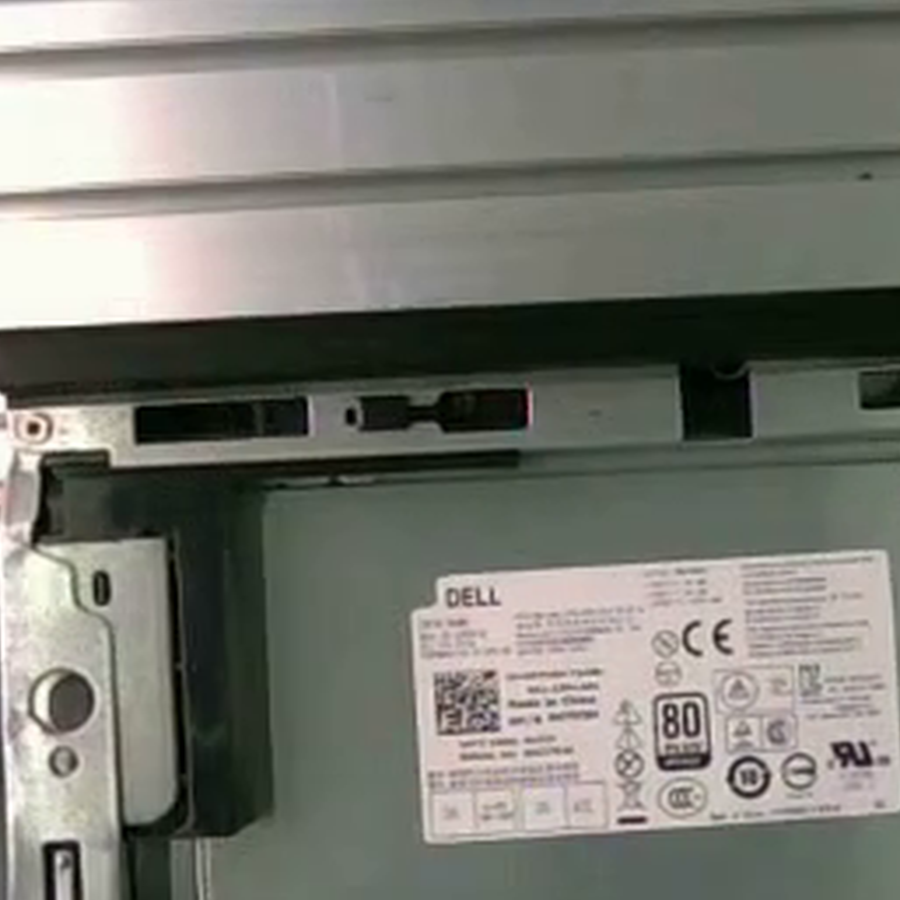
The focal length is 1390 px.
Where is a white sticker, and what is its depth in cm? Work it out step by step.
Position in the image: (621, 695)
Opposite edges: (419, 711), (895, 680)
Span in the image = √((895 - 419)² + (711 - 680)²) = 477 px
Real span ≈ 7.6 cm
Distance = focal length × real span / span in the image = 1390 × 7.6 / 477 = 22.1 cm
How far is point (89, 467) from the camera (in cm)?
21.1
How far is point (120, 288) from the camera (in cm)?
38.0
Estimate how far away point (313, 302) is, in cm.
38.1
